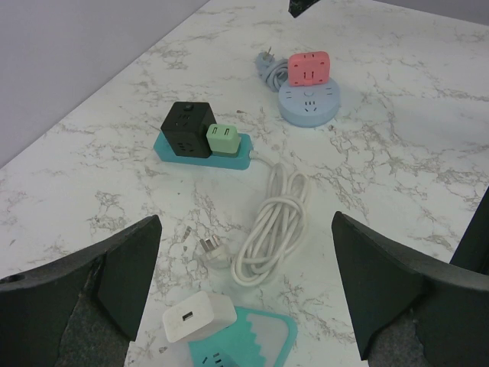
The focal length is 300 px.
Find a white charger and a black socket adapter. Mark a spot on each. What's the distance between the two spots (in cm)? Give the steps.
White charger: at (204, 313), depth ≈ 28.3 cm
Black socket adapter: at (187, 121), depth ≈ 41.9 cm
Gap across the image ≈ 21.4 cm
Depth gap = 41.9 − 28.3 = 13.6 cm
Total distance = √(gap across the image² + depth gap²) = √(21.4² + 13.6²) = 25.4 cm
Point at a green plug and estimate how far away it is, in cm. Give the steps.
Location: (223, 138)
Edge pixels: (207, 138), (239, 142)
Size in the image = √((239 − 207)² + (142 − 138)²) = 32 px
Physical size ≈ 4.6 cm
Depth = focal length × physical size / size in the image = 300 × 4.6 / 32 = 43.1 cm
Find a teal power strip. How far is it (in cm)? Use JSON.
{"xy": [240, 162], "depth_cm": 45.8}
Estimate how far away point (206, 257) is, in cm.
38.7
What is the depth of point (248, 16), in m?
0.69
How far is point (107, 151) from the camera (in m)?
0.55
